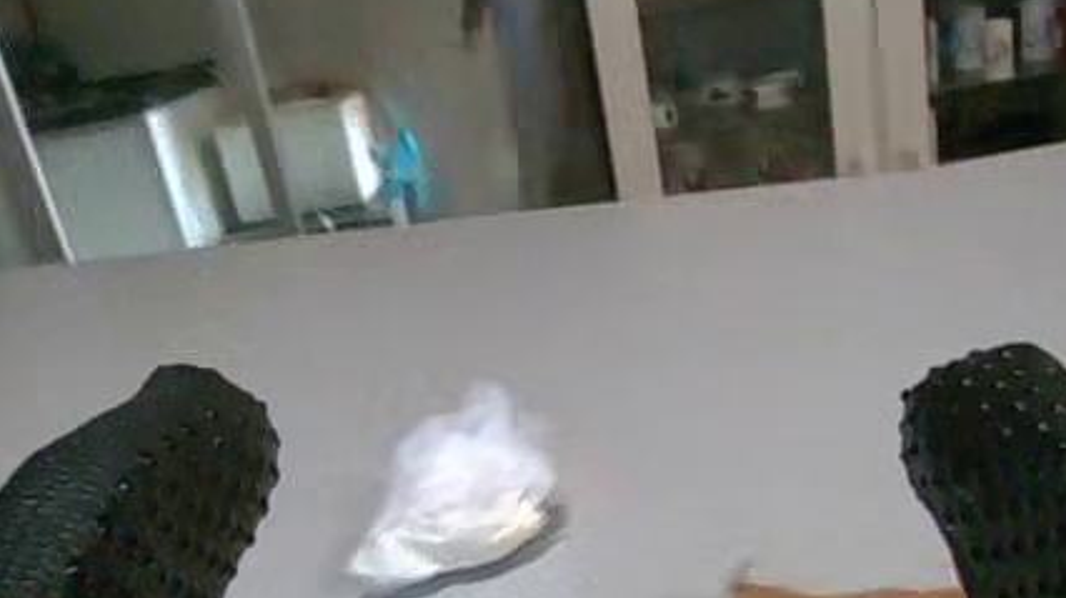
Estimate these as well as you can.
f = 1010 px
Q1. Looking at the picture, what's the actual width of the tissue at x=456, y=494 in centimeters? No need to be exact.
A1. 5

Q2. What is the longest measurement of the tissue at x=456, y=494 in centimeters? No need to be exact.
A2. 7

